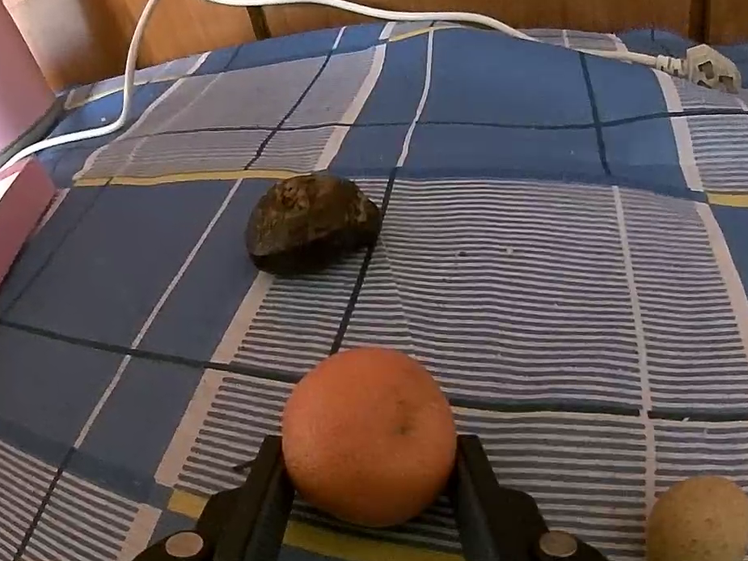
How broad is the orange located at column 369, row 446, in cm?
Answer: 3.7cm
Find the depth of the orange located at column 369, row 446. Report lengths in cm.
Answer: 9.7cm
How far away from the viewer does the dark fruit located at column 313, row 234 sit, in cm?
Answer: 16.5cm
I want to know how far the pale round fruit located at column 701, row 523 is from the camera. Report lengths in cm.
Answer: 8.0cm
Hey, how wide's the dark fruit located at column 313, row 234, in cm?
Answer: 4.7cm
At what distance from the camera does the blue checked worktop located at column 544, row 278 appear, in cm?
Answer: 15.9cm
